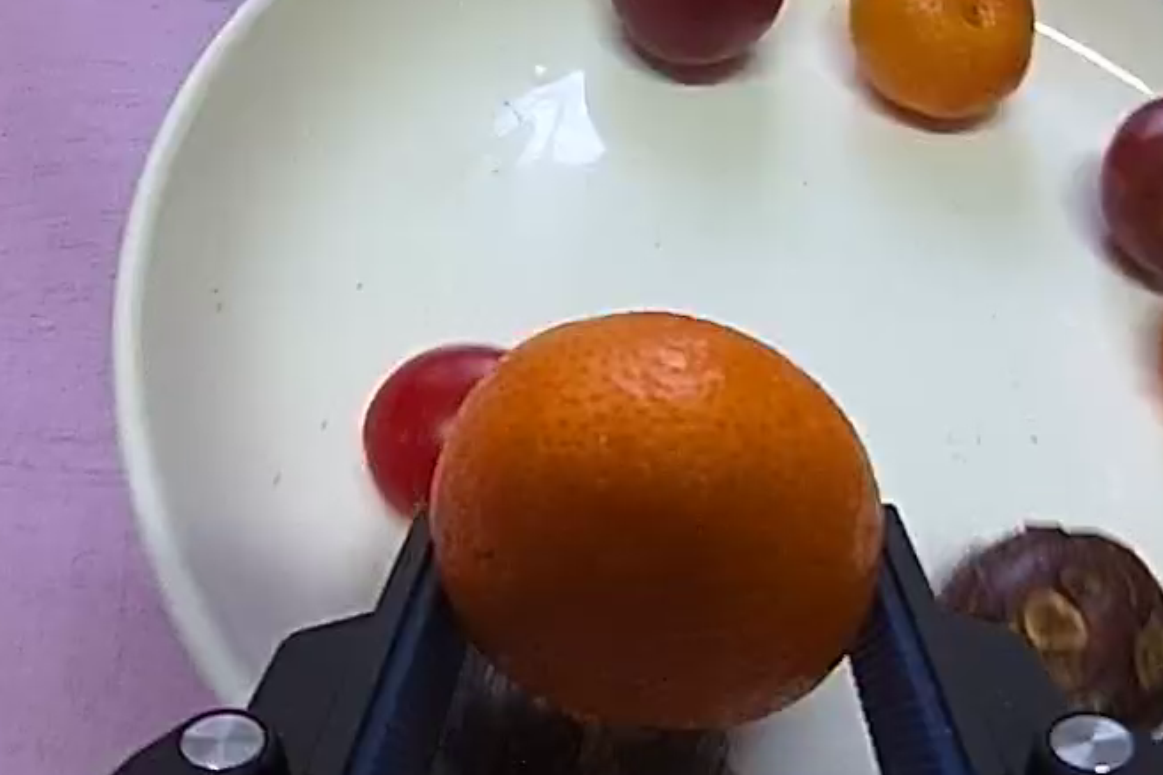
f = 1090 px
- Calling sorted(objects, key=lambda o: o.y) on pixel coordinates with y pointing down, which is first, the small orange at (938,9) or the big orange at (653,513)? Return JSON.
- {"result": "the small orange"}
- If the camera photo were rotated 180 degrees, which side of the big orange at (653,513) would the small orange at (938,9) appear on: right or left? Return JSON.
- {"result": "left"}
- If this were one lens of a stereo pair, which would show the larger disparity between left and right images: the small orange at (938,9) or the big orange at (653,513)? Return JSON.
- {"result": "the big orange"}
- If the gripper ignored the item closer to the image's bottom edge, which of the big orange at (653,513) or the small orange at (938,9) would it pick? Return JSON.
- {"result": "the small orange"}
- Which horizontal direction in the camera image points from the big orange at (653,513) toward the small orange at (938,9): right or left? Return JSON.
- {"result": "right"}
